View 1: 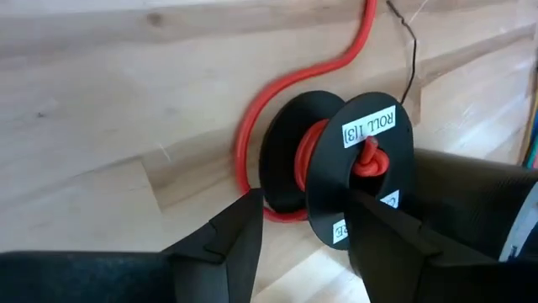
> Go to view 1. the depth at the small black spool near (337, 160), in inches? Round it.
Around 4 inches.
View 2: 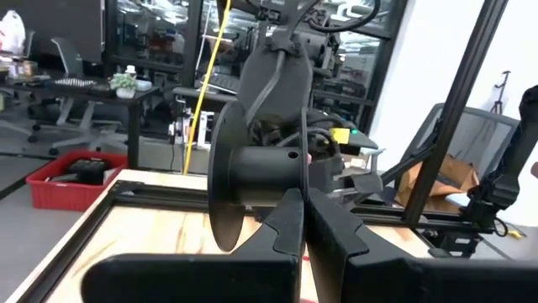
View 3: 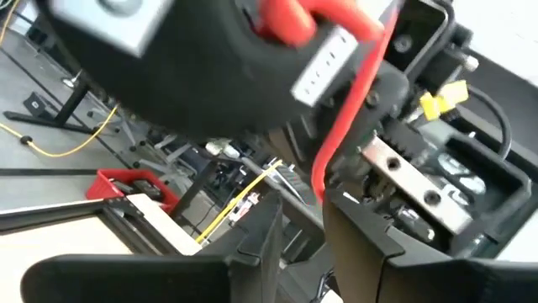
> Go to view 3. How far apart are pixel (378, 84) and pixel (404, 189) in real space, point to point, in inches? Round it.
2 inches or so.
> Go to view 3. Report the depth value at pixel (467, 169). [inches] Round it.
Depth: 4 inches.
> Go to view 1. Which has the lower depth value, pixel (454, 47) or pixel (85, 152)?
Pixel (85, 152), it seems.
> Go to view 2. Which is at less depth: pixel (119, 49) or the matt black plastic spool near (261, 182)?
The matt black plastic spool near (261, 182) is closer to the camera.
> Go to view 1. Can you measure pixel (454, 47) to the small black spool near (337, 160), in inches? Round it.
It comes to 7 inches.
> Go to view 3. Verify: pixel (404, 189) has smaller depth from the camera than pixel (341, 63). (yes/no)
no
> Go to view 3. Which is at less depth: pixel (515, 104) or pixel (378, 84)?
Pixel (378, 84) is in front.
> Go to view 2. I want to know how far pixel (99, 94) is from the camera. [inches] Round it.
62 inches, roughly.
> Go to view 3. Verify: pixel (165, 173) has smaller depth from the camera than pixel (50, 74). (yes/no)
yes
